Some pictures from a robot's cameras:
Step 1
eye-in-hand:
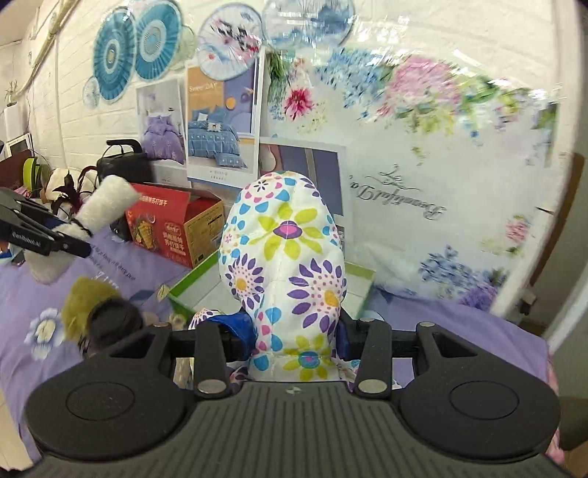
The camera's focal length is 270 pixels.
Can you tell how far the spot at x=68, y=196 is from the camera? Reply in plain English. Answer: From the lens, the spot at x=68, y=196 is about 27.2 in away.
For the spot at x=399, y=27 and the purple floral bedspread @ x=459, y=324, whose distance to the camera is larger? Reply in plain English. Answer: Between the spot at x=399, y=27 and the purple floral bedspread @ x=459, y=324, the one lying at greater depth is the purple floral bedspread @ x=459, y=324.
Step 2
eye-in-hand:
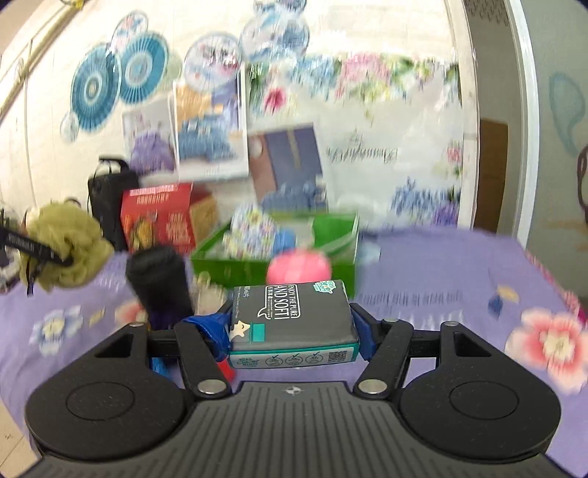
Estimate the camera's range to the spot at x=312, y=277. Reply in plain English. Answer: The z-distance from the camera to the spot at x=312, y=277 is 10.0 in.
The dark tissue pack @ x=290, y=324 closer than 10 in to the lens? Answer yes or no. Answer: yes
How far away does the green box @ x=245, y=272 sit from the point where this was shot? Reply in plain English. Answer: The green box @ x=245, y=272 sits 16.8 in from the camera.
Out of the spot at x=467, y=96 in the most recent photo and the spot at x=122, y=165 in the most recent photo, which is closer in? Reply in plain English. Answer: Looking at the spot at x=467, y=96 in the most recent photo and the spot at x=122, y=165 in the most recent photo, the camera sits closer to the spot at x=467, y=96 in the most recent photo.
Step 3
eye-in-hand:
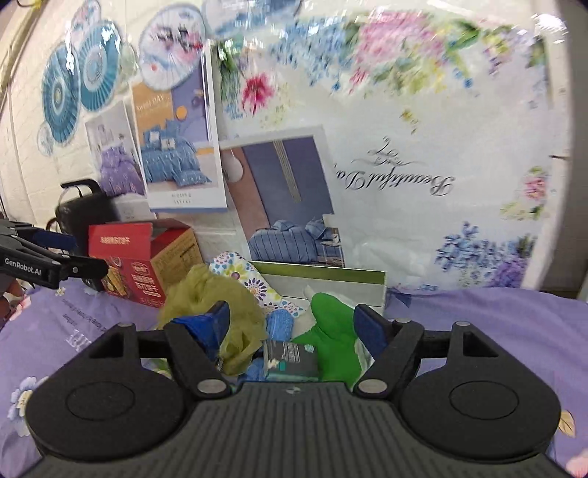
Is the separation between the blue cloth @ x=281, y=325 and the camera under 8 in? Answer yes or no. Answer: no
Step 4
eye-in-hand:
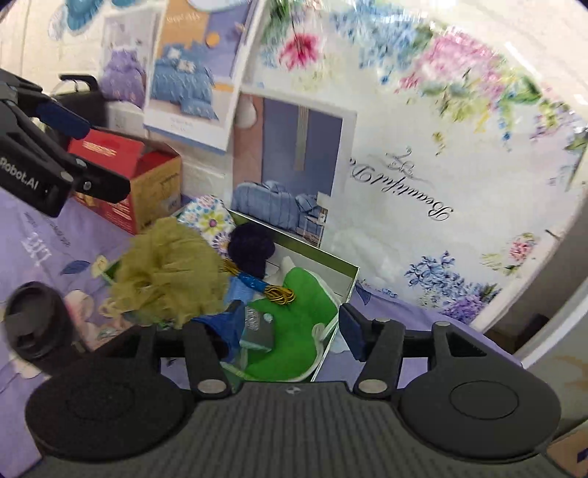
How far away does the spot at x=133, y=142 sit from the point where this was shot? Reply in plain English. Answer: Measured from the camera, the spot at x=133, y=142 is 13.7 in away.
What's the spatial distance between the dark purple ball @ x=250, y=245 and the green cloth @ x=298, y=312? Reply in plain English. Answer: The estimated distance from the green cloth @ x=298, y=312 to the dark purple ball @ x=250, y=245 is 4.4 in.
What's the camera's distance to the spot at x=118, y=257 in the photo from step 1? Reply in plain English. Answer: Relative to the camera, the spot at x=118, y=257 in the photo from step 1 sits at a depth of 22.5 in.
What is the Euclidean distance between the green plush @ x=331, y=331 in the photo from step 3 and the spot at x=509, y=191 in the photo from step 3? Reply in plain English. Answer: Between the green plush @ x=331, y=331 in the photo from step 3 and the spot at x=509, y=191 in the photo from step 3, the distance is 11.6 in.
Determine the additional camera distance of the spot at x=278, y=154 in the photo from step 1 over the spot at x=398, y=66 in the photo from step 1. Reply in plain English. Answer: The depth offset of the spot at x=278, y=154 in the photo from step 1 relative to the spot at x=398, y=66 in the photo from step 1 is 5.8 in.
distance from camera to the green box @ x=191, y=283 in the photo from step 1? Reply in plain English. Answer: From where the picture was taken, the green box @ x=191, y=283 in the photo from step 1 is about 17.4 in away.
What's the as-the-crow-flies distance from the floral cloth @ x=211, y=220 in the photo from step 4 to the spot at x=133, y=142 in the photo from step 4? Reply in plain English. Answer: The vector from the floral cloth @ x=211, y=220 in the photo from step 4 to the spot at x=133, y=142 in the photo from step 4 has a length of 7.0 in.
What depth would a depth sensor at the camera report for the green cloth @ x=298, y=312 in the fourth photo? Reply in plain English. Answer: The depth of the green cloth @ x=298, y=312 in the fourth photo is 13.1 in.
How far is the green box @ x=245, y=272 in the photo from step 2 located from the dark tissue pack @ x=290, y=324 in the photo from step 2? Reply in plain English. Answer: The segment joining the green box @ x=245, y=272 in the photo from step 2 and the dark tissue pack @ x=290, y=324 in the photo from step 2 has a length of 12.8 in.
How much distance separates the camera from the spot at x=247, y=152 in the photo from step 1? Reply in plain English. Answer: The distance from the camera to the spot at x=247, y=152 in the photo from step 1 is 19.0 in.
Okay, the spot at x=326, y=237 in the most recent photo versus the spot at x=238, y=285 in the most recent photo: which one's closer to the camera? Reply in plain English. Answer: Looking at the spot at x=326, y=237 in the most recent photo and the spot at x=238, y=285 in the most recent photo, the camera sits closer to the spot at x=238, y=285 in the most recent photo.
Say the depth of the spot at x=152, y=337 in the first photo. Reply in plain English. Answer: The distance from the camera to the spot at x=152, y=337 in the first photo is 3.1 in.
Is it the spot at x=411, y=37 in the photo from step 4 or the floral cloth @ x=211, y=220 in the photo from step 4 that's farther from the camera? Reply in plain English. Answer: Out of the spot at x=411, y=37 in the photo from step 4 and the floral cloth @ x=211, y=220 in the photo from step 4, the one further from the camera is the floral cloth @ x=211, y=220 in the photo from step 4.
